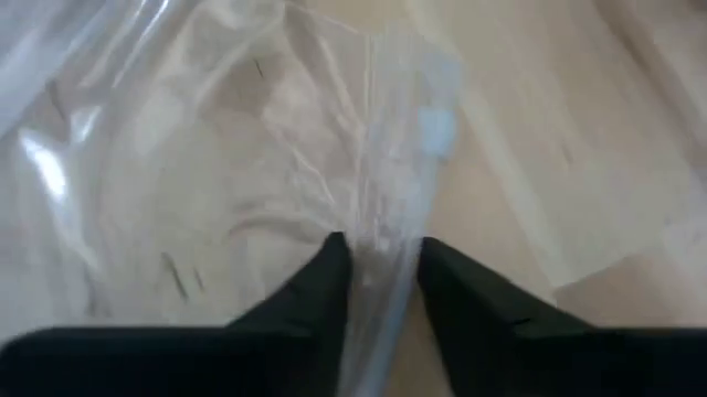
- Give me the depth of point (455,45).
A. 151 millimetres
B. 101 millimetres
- B. 101 millimetres
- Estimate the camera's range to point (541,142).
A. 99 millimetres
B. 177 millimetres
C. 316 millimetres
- A. 99 millimetres
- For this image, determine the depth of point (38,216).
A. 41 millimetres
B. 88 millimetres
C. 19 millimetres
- B. 88 millimetres
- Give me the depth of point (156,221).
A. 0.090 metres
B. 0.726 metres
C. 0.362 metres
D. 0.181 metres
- A. 0.090 metres
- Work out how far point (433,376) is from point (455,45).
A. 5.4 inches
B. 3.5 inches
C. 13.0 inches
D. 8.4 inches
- B. 3.5 inches
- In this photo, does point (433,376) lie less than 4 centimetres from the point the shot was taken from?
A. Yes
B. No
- B. No
